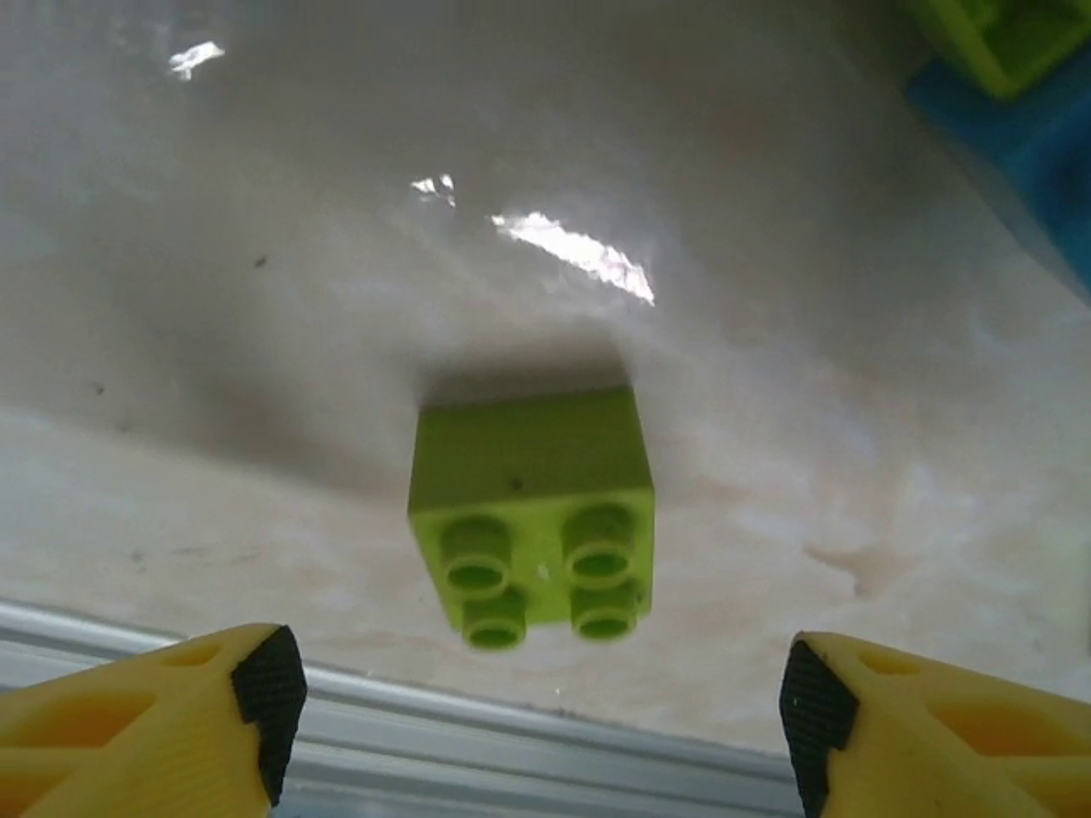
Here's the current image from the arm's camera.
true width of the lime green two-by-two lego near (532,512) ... 3.1 centimeters
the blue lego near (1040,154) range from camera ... 5.6 centimeters
